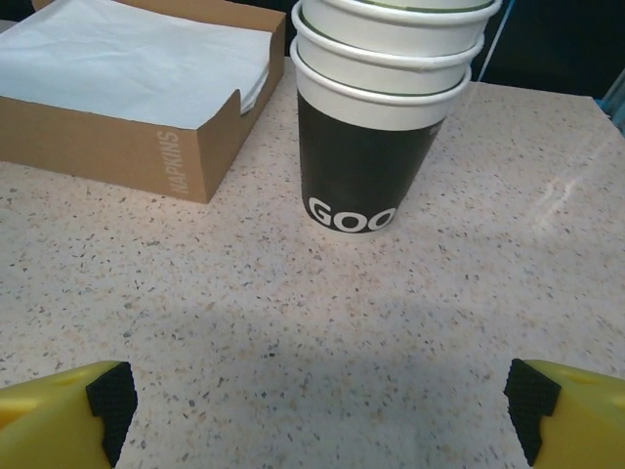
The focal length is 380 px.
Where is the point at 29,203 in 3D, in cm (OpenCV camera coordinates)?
(-18.5, -2.3, 24.6)

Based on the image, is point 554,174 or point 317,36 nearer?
point 317,36

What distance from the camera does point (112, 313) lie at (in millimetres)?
201

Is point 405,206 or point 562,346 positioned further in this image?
point 405,206

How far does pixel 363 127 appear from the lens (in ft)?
0.57

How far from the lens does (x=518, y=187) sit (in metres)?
0.31

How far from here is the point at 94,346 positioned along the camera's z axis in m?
0.19

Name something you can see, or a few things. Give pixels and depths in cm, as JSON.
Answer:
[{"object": "brown cardboard napkin box", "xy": [128, 136], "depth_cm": 23.0}]

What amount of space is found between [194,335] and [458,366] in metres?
0.14

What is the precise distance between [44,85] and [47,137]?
45 mm

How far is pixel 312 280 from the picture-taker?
0.745 ft

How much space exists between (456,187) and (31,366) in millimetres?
291

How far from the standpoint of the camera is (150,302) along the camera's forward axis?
8.18 inches

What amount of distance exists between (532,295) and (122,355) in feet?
0.78

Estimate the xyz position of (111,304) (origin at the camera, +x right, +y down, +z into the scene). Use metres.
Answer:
(-0.109, 0.035, 0.205)

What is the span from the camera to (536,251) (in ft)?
0.86

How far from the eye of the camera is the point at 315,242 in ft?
0.81

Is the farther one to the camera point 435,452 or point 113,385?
point 435,452
